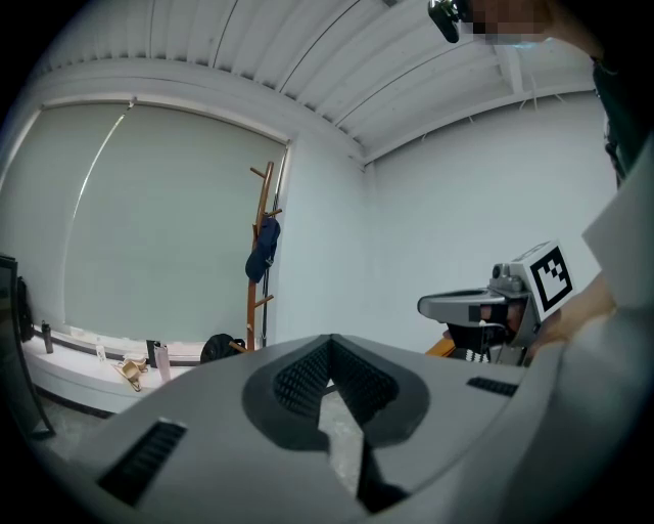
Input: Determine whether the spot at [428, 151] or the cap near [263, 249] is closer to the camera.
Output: The cap near [263, 249]
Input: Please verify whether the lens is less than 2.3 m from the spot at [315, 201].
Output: Yep
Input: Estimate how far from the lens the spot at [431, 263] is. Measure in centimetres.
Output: Approximately 111.9 cm
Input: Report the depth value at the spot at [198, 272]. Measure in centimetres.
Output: Approximately 90.0 cm
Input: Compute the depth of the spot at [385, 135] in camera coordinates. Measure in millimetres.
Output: Approximately 1340 mm
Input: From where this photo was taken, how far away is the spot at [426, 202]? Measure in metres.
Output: Approximately 1.165 m
